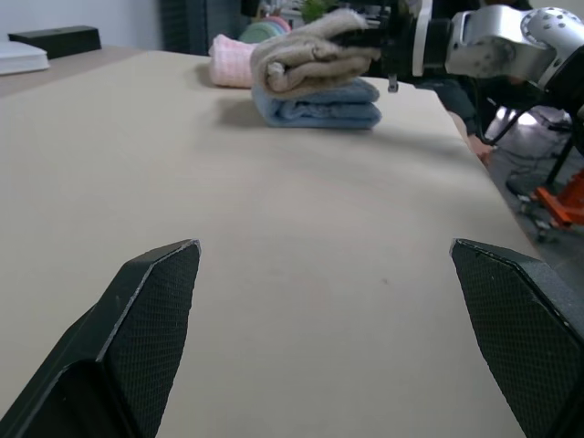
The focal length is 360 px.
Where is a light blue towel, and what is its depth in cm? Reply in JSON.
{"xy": [345, 107], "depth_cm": 45.2}
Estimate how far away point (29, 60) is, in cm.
54.6
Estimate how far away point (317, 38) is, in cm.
40.0
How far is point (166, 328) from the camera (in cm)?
7.9
